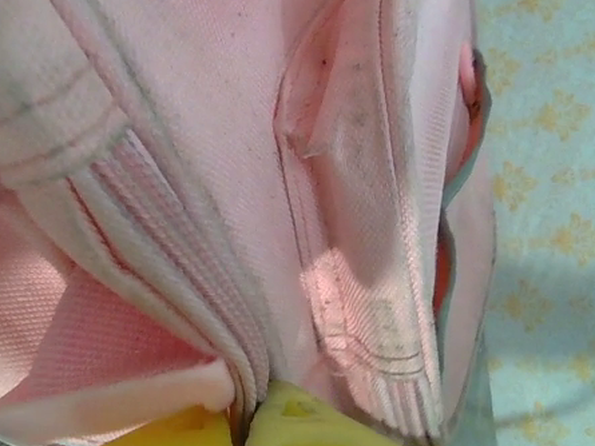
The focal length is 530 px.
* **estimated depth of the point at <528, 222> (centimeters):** 65
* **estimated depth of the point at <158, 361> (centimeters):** 7
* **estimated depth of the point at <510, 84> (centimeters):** 66
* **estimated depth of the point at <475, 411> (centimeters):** 56
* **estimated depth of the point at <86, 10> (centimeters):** 6
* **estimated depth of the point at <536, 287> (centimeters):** 64
